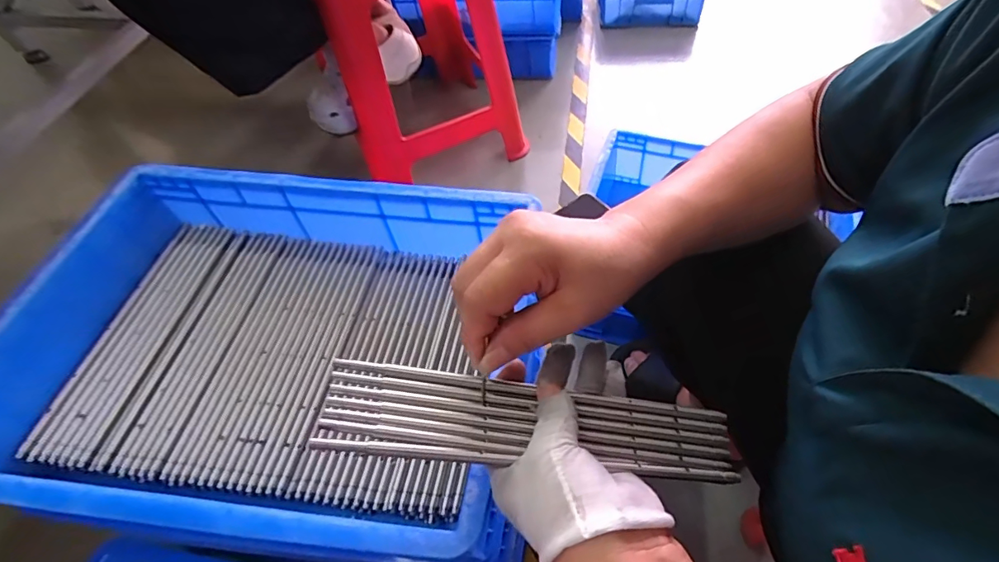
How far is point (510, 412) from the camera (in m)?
0.291
